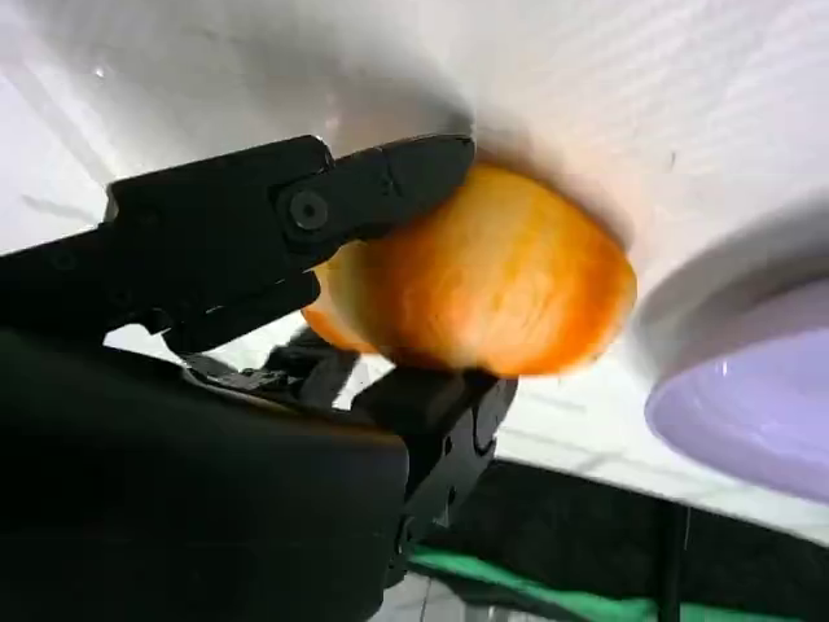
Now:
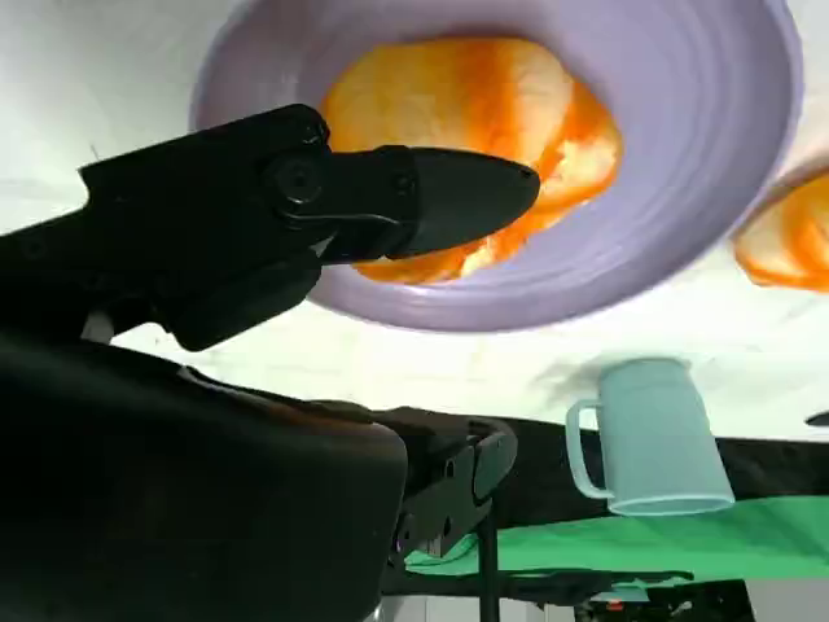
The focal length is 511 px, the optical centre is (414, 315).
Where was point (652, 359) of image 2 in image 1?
out of view
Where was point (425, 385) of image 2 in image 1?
[683, 483]
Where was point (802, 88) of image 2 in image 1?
out of view
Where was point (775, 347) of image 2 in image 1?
out of view
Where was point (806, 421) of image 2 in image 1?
out of view
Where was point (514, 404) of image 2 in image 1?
[775, 518]
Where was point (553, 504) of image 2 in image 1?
[745, 592]
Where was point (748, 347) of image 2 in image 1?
out of view
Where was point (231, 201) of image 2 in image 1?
on the gripper
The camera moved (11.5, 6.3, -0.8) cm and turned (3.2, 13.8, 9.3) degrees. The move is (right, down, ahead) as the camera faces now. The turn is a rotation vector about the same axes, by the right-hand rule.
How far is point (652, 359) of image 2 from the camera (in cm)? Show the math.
Same point in image 1: out of view, so can't triangulate
Depth by eye ≈ 35.5 cm
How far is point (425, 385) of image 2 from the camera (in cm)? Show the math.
Same point in image 1: (683, 483)
Lens distortion: small
Corrected for the turn = (683, 483) rotated by (-3.2, -13.8, -9.3) degrees = (568, 465)
Shift in x = 568 - 425 = 143 px
Pixels from centre = 568 - 414 = 154 px
Depth = (focal length × move right - pixels from centre × move ahead) / shift = (511 × 11.5 - 154 × (-0.8)) / 143 = (5876.5 - (-123.2)) / 143 = 5999.7 / 143 = 42.0 cm
